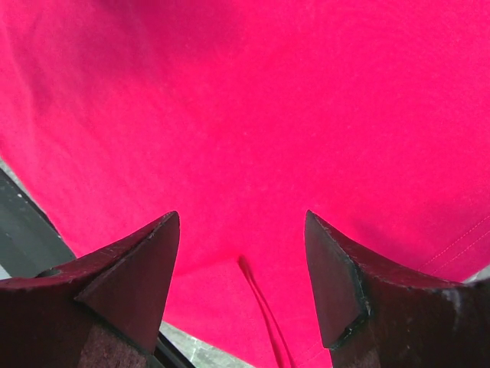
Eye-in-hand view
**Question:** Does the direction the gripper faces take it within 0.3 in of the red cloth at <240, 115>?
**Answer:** no

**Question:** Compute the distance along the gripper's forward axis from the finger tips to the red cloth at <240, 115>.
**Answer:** about 0.110 m

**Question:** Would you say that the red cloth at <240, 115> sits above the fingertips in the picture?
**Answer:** yes

